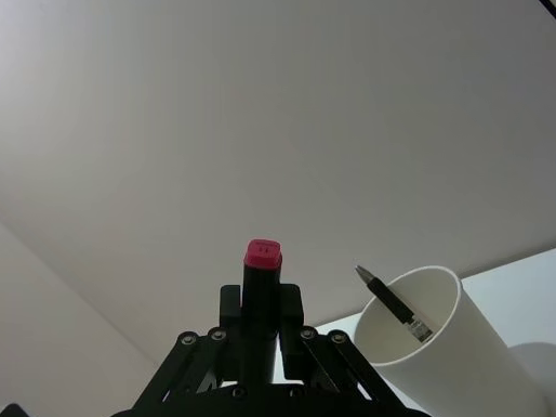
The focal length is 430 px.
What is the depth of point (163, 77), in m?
0.495
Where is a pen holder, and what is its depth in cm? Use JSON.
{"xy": [462, 374], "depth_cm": 25.9}
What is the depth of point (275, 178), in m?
0.504
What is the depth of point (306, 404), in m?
0.110
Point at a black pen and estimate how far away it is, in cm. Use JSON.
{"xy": [397, 308], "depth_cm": 32.0}
